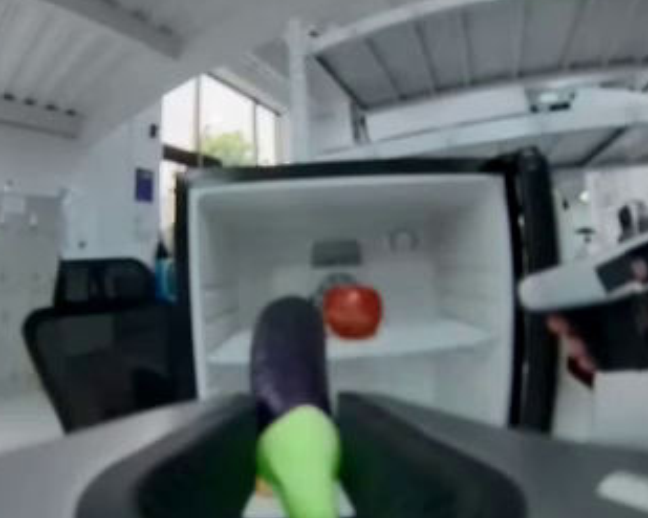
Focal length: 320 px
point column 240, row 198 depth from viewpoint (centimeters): 36
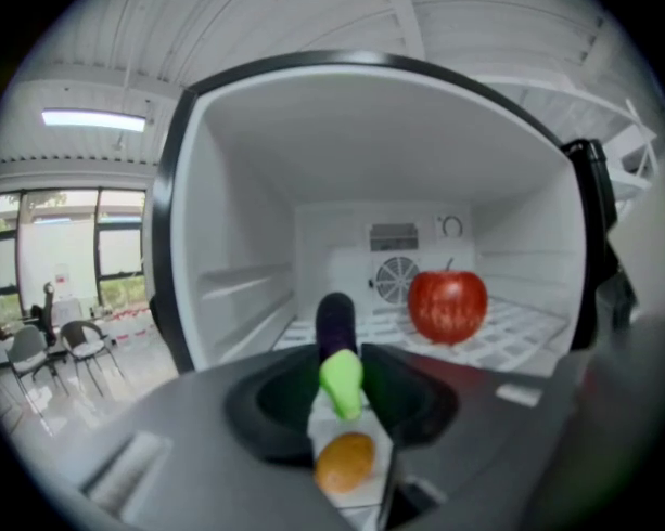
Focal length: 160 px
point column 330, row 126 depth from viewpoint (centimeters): 10
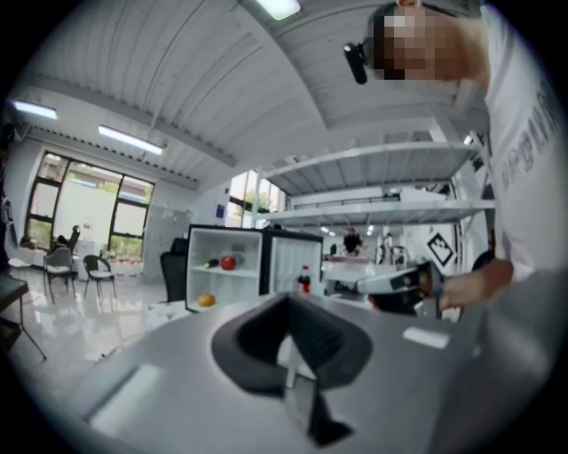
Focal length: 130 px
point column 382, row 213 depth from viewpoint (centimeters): 79
